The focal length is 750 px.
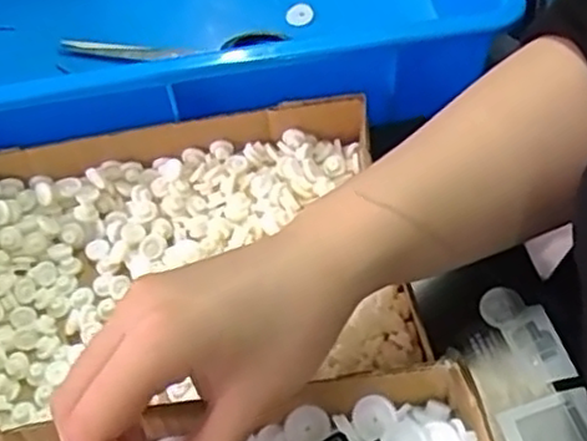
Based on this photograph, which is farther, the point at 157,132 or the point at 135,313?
the point at 157,132

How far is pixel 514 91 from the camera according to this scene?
0.36 metres

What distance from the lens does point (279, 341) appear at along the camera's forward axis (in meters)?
0.30

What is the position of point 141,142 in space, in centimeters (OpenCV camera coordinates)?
(-8.9, -4.6, 43.7)

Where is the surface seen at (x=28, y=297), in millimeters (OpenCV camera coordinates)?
(-147, 42, 421)

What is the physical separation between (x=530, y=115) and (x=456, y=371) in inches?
4.77

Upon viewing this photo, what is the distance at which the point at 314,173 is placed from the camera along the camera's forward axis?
443mm

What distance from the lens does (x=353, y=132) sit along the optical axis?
45.6 cm

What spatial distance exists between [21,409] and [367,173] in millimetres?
212

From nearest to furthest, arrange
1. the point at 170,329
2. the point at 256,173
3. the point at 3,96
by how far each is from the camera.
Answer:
the point at 170,329 < the point at 3,96 < the point at 256,173

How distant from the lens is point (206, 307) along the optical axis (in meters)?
0.28

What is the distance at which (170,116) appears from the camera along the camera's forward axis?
1.405 feet

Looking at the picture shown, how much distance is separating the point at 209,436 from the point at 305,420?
70 mm

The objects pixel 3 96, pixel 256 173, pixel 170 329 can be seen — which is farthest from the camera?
pixel 256 173

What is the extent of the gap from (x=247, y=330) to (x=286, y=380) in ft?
0.09

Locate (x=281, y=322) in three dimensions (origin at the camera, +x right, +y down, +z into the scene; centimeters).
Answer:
(-0.5, 3.9, 29.6)

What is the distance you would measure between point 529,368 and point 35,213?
28.9 centimetres

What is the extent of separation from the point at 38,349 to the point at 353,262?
0.623 ft

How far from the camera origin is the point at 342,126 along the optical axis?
45.0cm

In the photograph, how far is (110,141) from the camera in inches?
17.00

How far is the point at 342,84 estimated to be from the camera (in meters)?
0.43

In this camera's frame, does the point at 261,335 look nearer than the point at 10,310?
Yes
